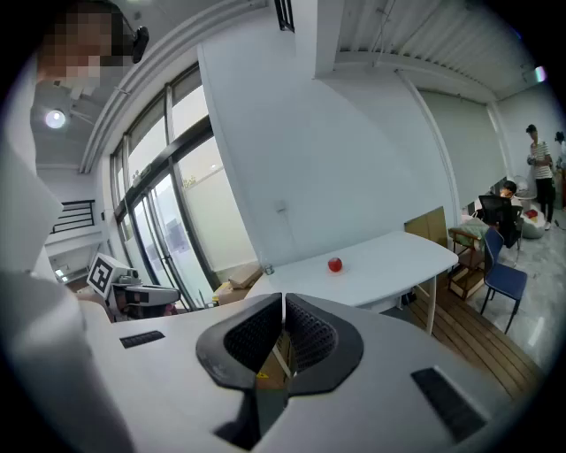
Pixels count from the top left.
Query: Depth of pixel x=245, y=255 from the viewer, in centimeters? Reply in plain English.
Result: Pixel x=245, y=255 has a depth from the camera of 148.1 cm.
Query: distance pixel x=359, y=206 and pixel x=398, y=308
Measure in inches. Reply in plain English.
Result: The real-world distance between pixel x=359, y=206 and pixel x=398, y=308 is approximately 38.5 in.
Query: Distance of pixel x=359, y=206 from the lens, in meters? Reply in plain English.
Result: Looking through the camera, pixel x=359, y=206 is about 1.019 m away.
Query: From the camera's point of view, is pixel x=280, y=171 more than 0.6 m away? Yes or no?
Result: yes
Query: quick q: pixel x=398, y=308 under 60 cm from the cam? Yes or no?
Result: no
